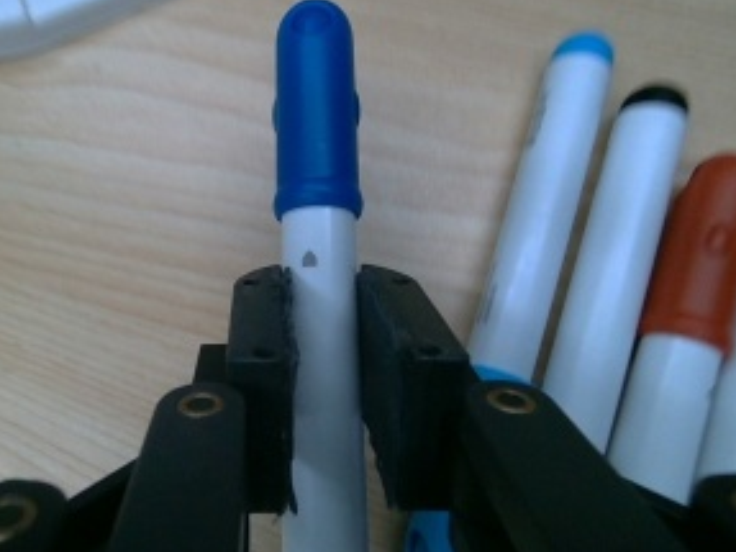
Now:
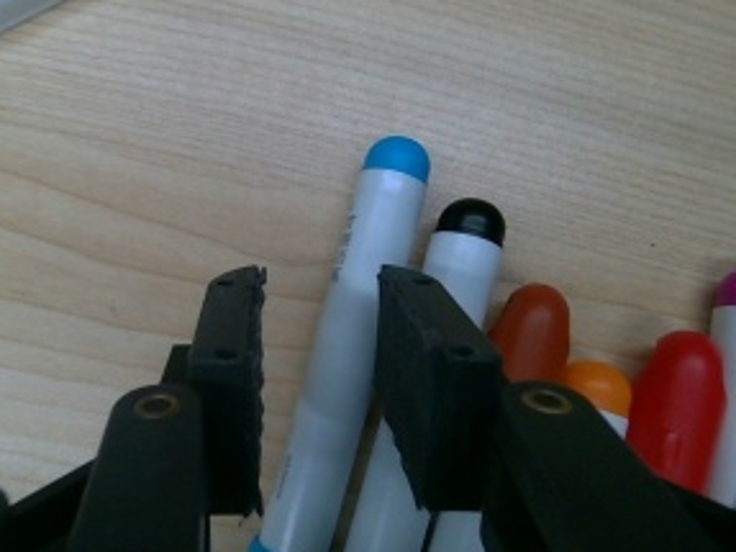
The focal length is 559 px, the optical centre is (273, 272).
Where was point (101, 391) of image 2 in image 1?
hidden
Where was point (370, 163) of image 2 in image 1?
[560, 54]
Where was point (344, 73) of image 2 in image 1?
out of view
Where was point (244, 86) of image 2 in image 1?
[437, 5]
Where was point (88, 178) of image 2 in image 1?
hidden
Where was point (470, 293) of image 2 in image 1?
[660, 158]
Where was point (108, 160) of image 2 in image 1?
hidden
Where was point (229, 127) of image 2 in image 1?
[424, 37]
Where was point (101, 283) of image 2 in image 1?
hidden
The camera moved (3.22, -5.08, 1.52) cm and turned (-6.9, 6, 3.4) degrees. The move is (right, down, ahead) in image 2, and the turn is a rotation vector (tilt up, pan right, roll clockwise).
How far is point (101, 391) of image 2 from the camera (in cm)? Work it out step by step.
Same point in image 1: hidden, so can't triangulate
Depth by eye ≈ 12.7 cm
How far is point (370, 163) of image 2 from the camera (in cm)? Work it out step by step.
Same point in image 1: (560, 54)
Lens distortion: small
Without the rotation = (560, 54) rotated by (6.9, -6, -3.4) degrees = (488, -31)
Shift in y = -31 - 163 = -194 px
Pixels from centre = -31 - 272 = -303 px
Depth = (focal length · move down - pixels from centre · move ahead) / shift = (559 · (-5.08) - (-303) · 1.52) / (-194) = (-2839.72 - (-460.56)) / (-194) = -2379.16 / (-194) = 12.3 cm
